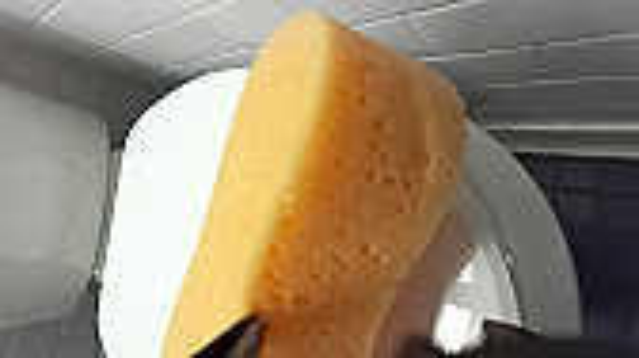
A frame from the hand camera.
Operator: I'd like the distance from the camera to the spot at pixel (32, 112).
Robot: 47.0 centimetres
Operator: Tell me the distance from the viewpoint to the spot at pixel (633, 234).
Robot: 45.0 centimetres
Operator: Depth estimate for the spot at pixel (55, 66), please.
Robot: 59.0 centimetres
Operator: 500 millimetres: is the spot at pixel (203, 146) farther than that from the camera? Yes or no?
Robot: No
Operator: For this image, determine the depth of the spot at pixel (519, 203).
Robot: 19.3 centimetres
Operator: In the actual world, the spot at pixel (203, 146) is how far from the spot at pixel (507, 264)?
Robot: 26.9 centimetres
